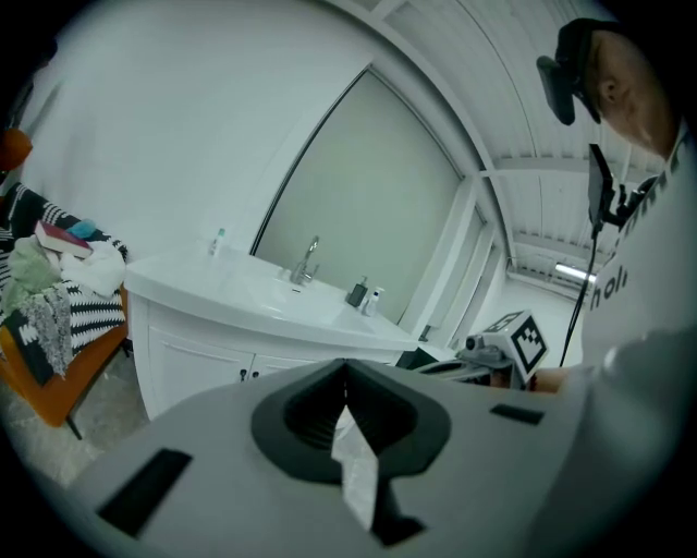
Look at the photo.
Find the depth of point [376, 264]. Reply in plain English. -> I'd estimate 1392 millimeters.
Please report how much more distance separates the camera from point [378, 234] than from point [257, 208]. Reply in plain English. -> It's 584 millimeters farther away.
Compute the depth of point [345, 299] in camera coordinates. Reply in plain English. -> 1031 millimeters from the camera.
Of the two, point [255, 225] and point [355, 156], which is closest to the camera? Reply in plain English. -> Point [255, 225] is nearer the lens.
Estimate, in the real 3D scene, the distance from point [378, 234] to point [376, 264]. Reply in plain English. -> Looks like 250 millimeters.
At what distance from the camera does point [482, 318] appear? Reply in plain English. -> Looks like 2647 millimeters.
